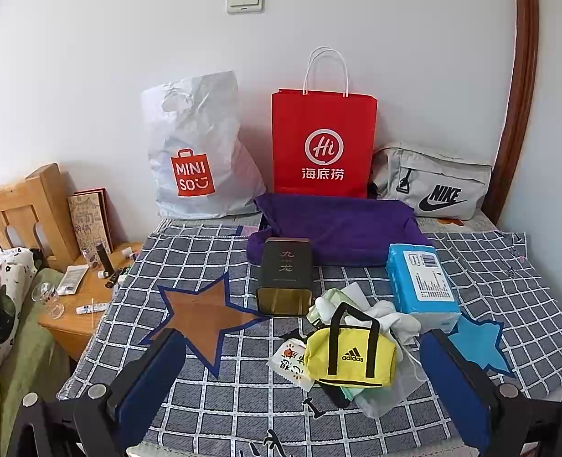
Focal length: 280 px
The red paper bag seen at <324, 144> sits 60 cm from the camera.
The segment joining the grey Nike bag seen at <436, 185> and the red paper bag seen at <324, 144> has a length of 30 cm.
The nearer to the camera, of the wooden nightstand seen at <80, 294> and the blue tissue pack seen at <422, 285>, is the blue tissue pack.
Comparing how far the dark tin seen at <286, 276> and the grey Nike bag seen at <436, 185> are from the camera, the farther is the grey Nike bag.
